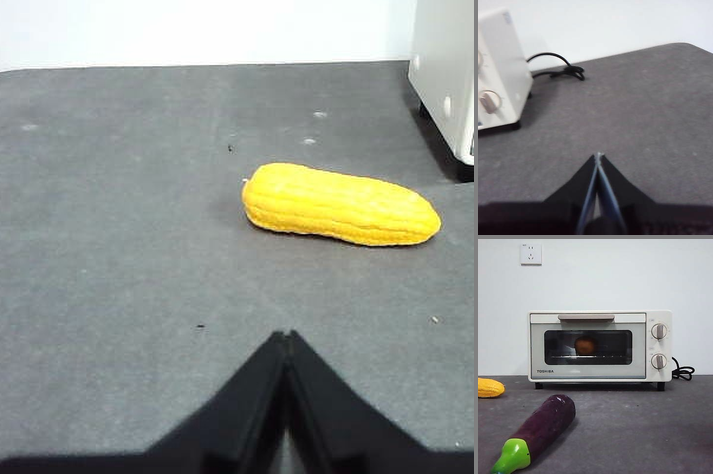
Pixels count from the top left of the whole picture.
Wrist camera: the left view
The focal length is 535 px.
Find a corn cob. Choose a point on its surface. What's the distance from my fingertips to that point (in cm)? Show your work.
Where the fingertips would meet: pixel (288, 369), depth ≈ 12.3 cm
Corn cob: pixel (341, 204), depth ≈ 35.2 cm
Forward = object depth - fingertip depth = 35.2 - 12.3 = 22.9 cm
Right of the fingertips ≈ 3.6 cm
Down from the fingertips ≈ -5.3 cm
Total distance = √(forward² + right² + down²) = √(22.9² + 3.6² + (-5.3)²) = 23.8 cm
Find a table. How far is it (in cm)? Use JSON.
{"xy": [76, 253], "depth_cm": 36.4}
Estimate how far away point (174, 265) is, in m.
0.352
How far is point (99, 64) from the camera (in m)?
0.724
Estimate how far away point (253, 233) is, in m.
0.381
